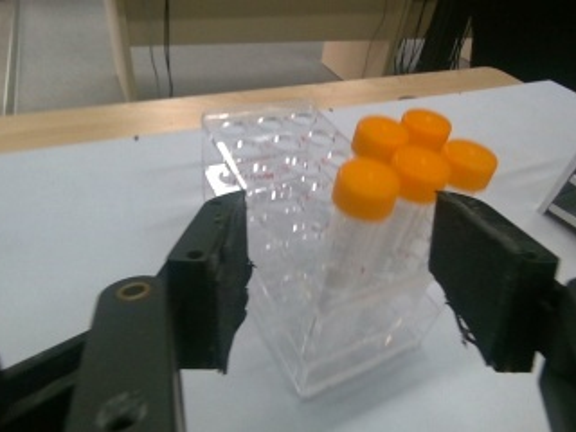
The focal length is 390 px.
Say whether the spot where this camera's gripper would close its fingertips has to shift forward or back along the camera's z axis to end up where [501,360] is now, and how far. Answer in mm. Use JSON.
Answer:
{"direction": "back", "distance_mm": 39}

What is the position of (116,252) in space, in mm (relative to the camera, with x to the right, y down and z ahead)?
(-106, 23, 245)

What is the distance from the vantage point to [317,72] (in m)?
2.228

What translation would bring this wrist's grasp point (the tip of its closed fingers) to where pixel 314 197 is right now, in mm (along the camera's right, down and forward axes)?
(0, -17, 84)

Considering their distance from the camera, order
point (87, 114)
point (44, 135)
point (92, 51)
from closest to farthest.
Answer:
point (44, 135), point (87, 114), point (92, 51)

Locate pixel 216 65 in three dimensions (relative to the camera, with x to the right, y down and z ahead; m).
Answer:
(-0.389, -0.827, 2.157)

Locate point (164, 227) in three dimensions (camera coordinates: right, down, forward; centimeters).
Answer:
(-8.2, 0.8, 26.5)

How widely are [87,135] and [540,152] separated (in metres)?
0.460

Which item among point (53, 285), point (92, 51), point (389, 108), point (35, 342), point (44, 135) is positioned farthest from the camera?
point (92, 51)

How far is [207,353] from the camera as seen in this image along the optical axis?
0.077 meters

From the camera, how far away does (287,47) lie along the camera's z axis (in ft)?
8.145

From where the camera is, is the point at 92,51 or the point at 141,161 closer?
the point at 141,161

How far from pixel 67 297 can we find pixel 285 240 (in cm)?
13.2

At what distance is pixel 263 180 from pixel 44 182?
183 mm

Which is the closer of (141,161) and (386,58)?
(141,161)

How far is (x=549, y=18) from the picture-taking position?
44.36 inches

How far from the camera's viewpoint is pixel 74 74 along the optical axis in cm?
194.4

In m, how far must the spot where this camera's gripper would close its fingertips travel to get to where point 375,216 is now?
0.024

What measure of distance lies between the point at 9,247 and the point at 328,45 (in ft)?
7.437

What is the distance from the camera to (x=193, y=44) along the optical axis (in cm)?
145.9

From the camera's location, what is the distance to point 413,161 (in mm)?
134

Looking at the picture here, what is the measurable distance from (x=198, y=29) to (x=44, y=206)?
1358 mm

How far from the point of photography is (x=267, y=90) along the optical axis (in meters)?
0.487

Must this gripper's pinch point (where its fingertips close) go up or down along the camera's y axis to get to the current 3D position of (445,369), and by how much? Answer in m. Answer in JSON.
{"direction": "down", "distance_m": 0.076}

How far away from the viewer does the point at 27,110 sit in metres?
1.650

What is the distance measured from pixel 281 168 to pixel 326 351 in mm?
98

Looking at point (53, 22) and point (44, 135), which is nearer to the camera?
point (44, 135)
